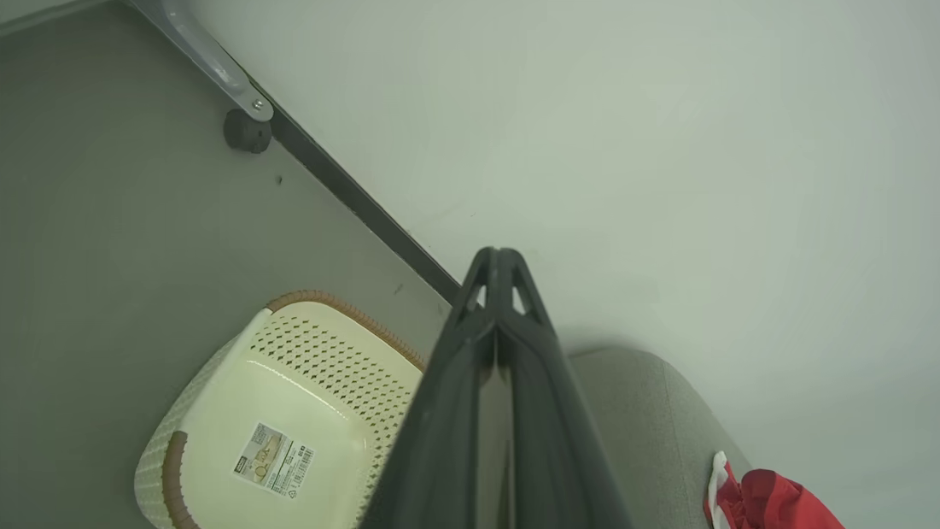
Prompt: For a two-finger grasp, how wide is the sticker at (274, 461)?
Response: About 0.079 metres across.

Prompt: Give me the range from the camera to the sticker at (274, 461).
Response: That's 0.476 metres.

